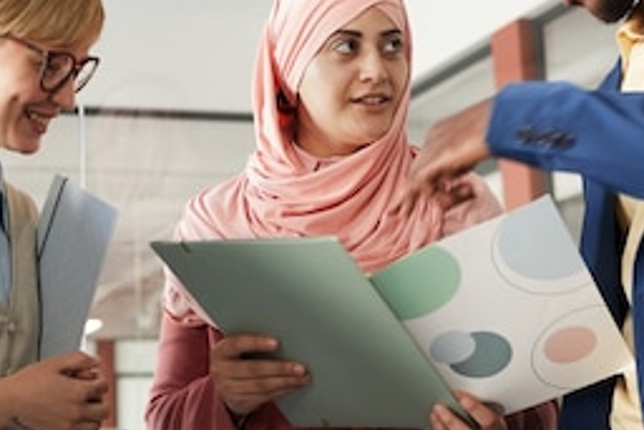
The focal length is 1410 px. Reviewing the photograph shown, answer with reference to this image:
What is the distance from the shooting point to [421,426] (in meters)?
1.81

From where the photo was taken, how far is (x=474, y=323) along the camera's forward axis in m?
1.64

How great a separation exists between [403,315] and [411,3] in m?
1.14

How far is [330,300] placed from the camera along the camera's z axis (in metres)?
1.63

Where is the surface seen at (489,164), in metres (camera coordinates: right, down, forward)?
(0.32, -0.10, 2.74)

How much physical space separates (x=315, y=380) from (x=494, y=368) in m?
0.24

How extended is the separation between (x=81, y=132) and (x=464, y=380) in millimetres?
850

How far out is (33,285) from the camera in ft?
5.77

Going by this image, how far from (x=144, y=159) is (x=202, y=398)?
55 cm

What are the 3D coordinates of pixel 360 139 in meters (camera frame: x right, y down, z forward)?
(0.06, -0.11, 2.05)

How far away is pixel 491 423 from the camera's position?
1.73 meters

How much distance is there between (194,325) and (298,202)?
0.78 feet

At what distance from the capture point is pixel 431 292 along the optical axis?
1.60 meters

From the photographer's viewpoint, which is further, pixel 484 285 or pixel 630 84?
pixel 630 84

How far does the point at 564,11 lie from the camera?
9.55 ft

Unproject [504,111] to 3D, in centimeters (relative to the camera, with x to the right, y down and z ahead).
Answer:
(21, -12, 162)

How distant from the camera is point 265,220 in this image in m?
2.07

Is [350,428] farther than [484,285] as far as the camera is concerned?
Yes

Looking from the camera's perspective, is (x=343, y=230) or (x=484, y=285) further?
(x=343, y=230)

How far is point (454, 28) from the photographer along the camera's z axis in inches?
106

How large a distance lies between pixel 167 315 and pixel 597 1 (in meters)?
0.76
